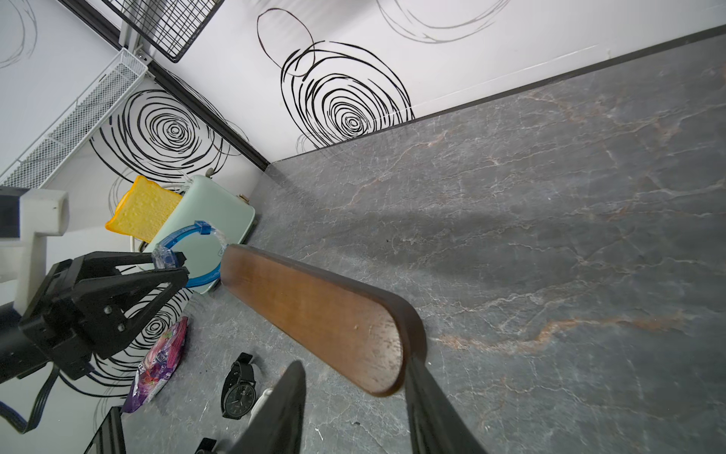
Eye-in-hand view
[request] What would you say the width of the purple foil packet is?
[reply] Approx. 7.0 cm
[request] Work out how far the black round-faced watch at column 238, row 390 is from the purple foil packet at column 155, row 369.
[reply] Approx. 31.4 cm
